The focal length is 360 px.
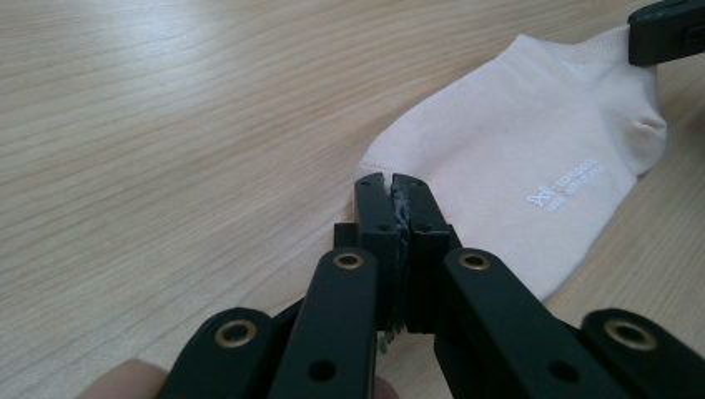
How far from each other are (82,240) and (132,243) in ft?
0.05

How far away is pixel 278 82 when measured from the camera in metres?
0.17

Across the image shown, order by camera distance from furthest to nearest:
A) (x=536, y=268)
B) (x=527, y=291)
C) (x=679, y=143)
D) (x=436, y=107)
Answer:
(x=679, y=143), (x=436, y=107), (x=536, y=268), (x=527, y=291)

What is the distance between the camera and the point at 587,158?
0.15 m

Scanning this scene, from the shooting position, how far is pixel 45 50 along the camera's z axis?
14.6 centimetres

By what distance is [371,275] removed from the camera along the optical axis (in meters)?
0.07

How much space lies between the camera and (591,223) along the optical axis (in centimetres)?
13.1

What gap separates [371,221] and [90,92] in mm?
130

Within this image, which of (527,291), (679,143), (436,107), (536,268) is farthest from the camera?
(679,143)

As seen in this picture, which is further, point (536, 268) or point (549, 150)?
point (549, 150)

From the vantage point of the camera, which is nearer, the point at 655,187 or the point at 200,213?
the point at 200,213

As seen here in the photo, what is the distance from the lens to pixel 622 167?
0.16 meters

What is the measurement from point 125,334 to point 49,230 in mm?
43

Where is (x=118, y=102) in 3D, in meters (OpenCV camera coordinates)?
(-0.092, -0.039, 0.141)

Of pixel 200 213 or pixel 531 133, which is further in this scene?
pixel 531 133

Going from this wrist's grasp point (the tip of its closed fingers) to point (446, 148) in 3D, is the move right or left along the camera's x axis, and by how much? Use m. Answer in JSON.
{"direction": "right", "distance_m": 0.026}

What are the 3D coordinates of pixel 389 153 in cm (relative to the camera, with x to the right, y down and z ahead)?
(1.3, -1.6, 12.3)

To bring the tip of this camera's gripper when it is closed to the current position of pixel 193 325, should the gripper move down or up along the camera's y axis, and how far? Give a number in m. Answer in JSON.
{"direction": "down", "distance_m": 0.030}

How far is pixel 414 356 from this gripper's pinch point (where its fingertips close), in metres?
0.04

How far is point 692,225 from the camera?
177 mm

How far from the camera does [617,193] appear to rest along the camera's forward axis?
0.15 m

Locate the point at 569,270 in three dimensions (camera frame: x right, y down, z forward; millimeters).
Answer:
(71, 23, 117)

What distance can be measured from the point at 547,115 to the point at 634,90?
5.7 cm

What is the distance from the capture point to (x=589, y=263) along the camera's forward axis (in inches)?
5.98

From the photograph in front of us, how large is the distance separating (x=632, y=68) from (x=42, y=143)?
0.26m

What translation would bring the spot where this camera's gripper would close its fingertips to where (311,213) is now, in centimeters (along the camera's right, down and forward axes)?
(-2.5, -0.2, 2.2)

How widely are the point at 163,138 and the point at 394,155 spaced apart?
0.09 meters
